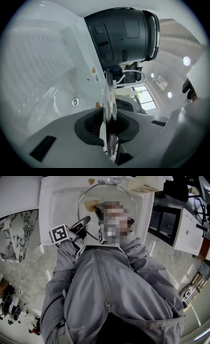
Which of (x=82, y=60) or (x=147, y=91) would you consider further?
(x=147, y=91)

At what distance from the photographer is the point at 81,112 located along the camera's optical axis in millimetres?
76

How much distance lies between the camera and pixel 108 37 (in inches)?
11.82

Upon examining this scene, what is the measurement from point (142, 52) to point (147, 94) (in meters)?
6.345

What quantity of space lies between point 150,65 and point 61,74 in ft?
23.250

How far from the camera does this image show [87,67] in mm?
235

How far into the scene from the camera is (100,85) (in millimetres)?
333

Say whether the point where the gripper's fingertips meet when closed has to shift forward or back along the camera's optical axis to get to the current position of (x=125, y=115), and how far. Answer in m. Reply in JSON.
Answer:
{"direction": "back", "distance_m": 0.043}

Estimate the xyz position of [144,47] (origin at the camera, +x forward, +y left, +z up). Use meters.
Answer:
(0.323, -0.351, 0.323)

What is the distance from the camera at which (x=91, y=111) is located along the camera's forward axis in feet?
0.282

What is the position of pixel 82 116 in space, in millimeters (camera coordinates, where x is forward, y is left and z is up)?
(66, 36, -54)

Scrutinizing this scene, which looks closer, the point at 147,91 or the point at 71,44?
the point at 71,44

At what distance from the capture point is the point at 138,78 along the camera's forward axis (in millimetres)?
1006

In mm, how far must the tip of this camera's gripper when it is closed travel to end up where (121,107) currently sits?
75

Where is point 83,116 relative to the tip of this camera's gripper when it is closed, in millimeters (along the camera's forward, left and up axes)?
(-42, 43, 0)

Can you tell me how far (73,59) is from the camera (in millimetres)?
197

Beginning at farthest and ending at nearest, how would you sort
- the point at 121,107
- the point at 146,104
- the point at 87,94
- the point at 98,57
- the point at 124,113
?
1. the point at 146,104
2. the point at 98,57
3. the point at 87,94
4. the point at 121,107
5. the point at 124,113

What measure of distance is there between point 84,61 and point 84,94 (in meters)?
0.222

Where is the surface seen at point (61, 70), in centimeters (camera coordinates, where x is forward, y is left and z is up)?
(15.9, 17.8, 4.8)

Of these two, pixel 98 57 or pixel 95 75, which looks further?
pixel 98 57

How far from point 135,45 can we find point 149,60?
235 mm

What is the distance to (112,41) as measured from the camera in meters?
0.320

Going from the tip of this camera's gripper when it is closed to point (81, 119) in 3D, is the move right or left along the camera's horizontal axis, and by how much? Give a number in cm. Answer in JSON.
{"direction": "left", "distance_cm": 4.3}

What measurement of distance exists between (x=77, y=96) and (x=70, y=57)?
0.243m

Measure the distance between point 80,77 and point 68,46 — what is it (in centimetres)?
16.5

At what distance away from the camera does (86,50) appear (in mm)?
220

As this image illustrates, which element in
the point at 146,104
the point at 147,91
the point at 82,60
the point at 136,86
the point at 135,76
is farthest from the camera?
the point at 136,86
